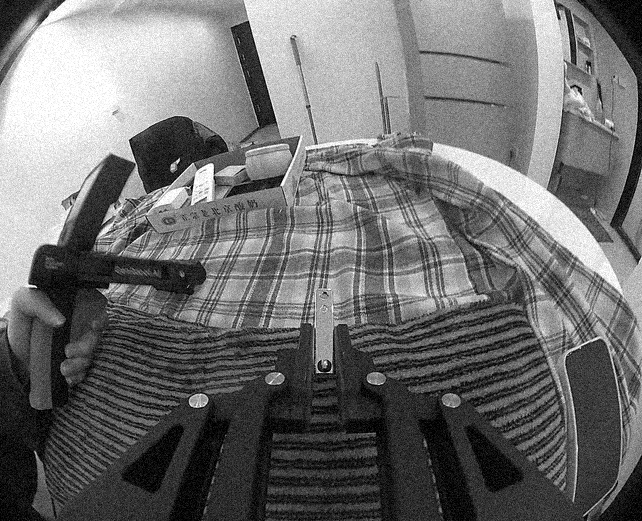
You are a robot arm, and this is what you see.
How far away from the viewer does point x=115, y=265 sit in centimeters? 12.5 centimetres
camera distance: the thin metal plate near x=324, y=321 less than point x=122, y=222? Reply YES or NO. YES
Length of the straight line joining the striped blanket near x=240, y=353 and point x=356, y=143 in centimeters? 43.9 centimetres
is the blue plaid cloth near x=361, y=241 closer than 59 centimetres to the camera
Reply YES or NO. YES
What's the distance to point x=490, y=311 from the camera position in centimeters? 12.1 centimetres
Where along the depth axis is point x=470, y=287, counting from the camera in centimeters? 17.8 centimetres
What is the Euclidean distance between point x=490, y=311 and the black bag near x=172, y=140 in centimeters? 171.1 centimetres
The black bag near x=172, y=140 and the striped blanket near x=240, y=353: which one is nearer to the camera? The striped blanket
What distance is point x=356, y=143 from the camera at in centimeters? 44.3 centimetres
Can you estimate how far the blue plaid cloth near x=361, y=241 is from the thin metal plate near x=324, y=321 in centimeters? 13.6 centimetres
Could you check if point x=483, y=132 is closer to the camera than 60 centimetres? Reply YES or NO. NO
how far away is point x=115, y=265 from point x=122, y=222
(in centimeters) 41.1 centimetres
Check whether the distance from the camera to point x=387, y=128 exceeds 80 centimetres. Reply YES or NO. YES
